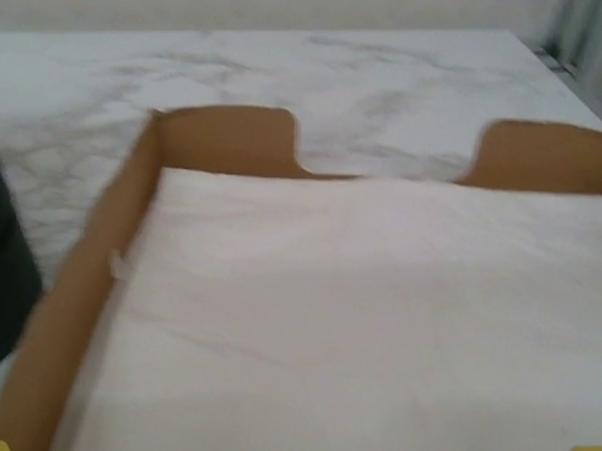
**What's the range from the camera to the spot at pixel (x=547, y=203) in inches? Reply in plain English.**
The camera is separated from the spot at pixel (x=547, y=203) by 9.4 in.

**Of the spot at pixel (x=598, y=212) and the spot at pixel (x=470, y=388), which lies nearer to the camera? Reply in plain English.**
Out of the spot at pixel (x=598, y=212) and the spot at pixel (x=470, y=388), closest to the camera is the spot at pixel (x=470, y=388).

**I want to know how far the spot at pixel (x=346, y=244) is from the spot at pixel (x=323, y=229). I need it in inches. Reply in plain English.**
The distance from the spot at pixel (x=346, y=244) to the spot at pixel (x=323, y=229) is 0.5 in.

